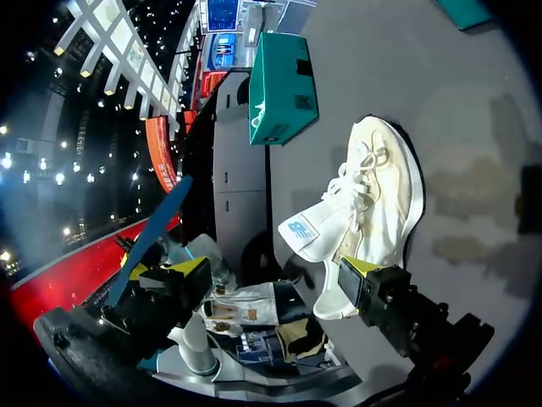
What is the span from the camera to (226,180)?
2.536 m

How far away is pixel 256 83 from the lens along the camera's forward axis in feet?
2.183

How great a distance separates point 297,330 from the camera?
1.550 metres

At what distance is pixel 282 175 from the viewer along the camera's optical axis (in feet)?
2.656

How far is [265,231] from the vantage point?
2.681 m

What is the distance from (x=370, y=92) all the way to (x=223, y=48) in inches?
282.79

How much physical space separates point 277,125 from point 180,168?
2.409 meters

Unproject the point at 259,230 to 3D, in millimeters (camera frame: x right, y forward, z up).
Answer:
(-228, 2660, -522)

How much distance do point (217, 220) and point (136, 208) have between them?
438.7 cm

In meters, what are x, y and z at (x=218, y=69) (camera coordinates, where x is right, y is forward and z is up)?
(-1.938, 4.838, 4.281)

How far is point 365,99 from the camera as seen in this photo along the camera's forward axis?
0.248 m

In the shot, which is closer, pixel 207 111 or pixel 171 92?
pixel 207 111

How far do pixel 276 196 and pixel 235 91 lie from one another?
7.715ft

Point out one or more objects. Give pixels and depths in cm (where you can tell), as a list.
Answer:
- tongue (305, 231): 18.5 cm
- blue insole (153, 238)

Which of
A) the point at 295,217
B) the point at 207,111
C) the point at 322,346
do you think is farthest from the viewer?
the point at 207,111

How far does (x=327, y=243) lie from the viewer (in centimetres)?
17.9

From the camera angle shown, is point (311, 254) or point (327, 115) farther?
point (327, 115)

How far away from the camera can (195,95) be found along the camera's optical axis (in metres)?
5.159
